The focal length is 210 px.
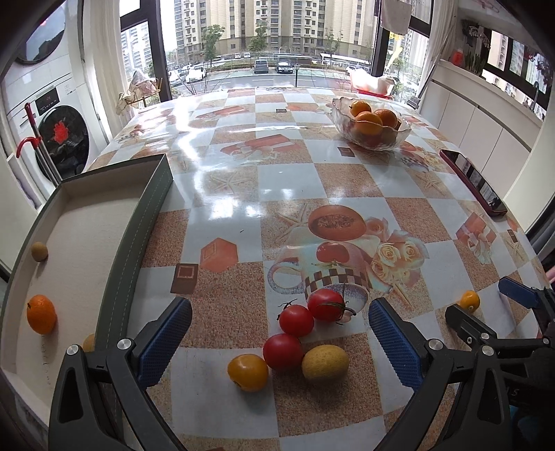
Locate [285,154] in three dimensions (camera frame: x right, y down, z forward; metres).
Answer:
(0.008, -0.103, 0.252)

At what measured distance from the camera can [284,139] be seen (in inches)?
10.96

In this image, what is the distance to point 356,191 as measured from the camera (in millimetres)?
212

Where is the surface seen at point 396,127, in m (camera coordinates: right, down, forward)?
(0.183, -0.172, 0.265)

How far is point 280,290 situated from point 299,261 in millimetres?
28

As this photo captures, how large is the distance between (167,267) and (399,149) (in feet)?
1.17

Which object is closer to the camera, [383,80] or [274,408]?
[274,408]

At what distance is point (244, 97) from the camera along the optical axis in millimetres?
414

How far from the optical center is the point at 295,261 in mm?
161

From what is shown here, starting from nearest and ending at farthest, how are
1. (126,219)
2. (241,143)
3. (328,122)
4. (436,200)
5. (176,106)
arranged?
(126,219), (436,200), (241,143), (328,122), (176,106)

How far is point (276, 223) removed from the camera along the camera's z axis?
0.18m

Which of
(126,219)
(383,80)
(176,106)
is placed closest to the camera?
(126,219)

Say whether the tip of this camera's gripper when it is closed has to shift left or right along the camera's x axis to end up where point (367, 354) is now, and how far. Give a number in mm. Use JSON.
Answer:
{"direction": "right", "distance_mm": 58}

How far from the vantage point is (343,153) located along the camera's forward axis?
26.2 cm

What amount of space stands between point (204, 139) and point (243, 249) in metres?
0.21

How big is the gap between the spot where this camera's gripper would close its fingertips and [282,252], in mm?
42

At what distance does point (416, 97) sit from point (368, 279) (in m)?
1.95

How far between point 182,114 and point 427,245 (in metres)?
0.48

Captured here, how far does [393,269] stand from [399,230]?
0.05 metres

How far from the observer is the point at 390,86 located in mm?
1099

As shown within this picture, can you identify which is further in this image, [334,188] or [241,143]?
[241,143]

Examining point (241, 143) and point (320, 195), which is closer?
point (320, 195)

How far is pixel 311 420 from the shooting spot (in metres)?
0.09

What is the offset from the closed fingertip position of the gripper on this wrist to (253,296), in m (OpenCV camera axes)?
(-0.018, 0.006, 0.013)

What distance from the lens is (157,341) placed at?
0.07m

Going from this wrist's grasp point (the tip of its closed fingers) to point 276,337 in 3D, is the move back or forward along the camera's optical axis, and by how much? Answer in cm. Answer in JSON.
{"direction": "back", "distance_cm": 2.1}

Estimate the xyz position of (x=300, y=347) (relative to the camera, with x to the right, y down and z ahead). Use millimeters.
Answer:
(12, 62, 109)
